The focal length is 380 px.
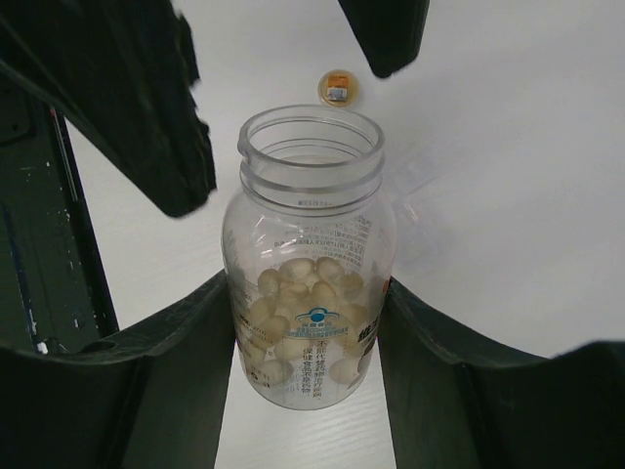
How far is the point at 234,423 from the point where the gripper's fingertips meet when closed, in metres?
0.245

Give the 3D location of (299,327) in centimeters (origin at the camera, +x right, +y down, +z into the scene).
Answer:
(-0.4, 2.5, 10.3)

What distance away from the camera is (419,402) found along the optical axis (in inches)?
3.24

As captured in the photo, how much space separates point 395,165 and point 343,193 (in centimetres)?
29.2

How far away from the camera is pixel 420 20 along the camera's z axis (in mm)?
117

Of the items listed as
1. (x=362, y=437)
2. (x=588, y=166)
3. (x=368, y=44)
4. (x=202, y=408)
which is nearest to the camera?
(x=202, y=408)

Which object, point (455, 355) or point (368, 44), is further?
point (368, 44)

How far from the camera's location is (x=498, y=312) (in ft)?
1.098

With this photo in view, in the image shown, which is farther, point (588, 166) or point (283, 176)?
point (588, 166)

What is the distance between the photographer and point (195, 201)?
70mm

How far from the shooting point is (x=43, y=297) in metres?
0.355

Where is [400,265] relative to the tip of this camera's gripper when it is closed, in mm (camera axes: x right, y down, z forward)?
(81, 10, 195)

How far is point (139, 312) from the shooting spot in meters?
0.351

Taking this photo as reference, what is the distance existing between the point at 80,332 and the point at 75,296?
0.034m

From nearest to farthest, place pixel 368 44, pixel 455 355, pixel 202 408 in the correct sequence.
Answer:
1. pixel 455 355
2. pixel 202 408
3. pixel 368 44

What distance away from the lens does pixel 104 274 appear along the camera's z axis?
1.173 feet

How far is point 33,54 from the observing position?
0.062 metres

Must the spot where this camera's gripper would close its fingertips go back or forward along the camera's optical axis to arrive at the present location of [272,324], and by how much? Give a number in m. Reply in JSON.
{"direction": "back", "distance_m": 0.045}

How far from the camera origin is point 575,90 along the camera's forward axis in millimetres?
359

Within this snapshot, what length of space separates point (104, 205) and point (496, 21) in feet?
1.388

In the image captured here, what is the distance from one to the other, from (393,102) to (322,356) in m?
0.309

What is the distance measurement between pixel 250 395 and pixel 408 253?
18.9cm

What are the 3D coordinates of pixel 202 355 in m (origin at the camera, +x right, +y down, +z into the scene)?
(-0.030, 0.032, 0.101)

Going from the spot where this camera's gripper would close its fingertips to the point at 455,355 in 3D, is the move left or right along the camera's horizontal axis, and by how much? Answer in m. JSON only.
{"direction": "right", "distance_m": 0.029}

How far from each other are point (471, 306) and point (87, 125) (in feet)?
1.095

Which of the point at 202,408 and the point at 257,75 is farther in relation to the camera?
the point at 257,75

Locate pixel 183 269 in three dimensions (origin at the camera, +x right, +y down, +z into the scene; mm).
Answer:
(-121, 33, 354)
